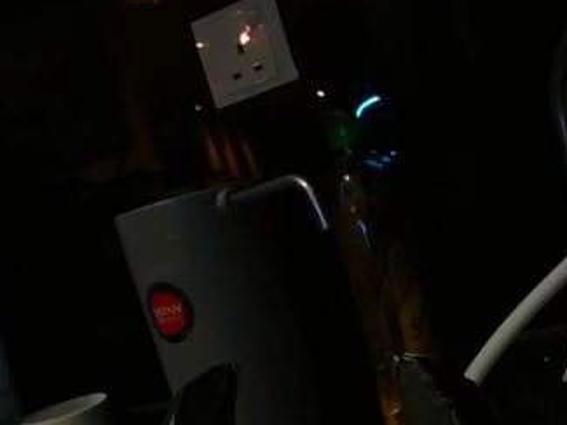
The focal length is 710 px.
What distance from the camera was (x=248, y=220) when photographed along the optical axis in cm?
53.6

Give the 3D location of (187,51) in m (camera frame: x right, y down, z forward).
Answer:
(-0.092, -0.153, 0.670)

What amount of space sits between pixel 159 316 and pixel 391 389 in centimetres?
19.9

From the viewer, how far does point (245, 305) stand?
532mm

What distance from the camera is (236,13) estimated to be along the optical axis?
65.2 centimetres

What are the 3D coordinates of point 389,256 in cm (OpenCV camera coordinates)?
(8.3, 3.4, 55.2)

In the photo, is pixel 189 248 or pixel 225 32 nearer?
pixel 189 248

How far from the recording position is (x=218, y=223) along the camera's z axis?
1.729ft

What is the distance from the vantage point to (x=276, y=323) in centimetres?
54.4

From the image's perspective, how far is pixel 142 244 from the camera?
0.545 metres

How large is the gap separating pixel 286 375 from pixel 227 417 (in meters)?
0.467

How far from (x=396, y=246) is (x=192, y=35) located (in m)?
0.284

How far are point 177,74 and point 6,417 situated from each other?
37.5 centimetres

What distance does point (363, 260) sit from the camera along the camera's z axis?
0.552 m

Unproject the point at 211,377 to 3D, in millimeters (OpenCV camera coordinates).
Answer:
(-10, 22, 93)

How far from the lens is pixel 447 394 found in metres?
0.087

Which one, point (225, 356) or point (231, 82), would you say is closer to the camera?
point (225, 356)

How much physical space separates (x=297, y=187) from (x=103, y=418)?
0.352m

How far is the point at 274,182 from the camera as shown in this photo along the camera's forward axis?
47.2 centimetres

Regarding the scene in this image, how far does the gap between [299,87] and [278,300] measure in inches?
8.13

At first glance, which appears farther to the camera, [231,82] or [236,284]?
[231,82]
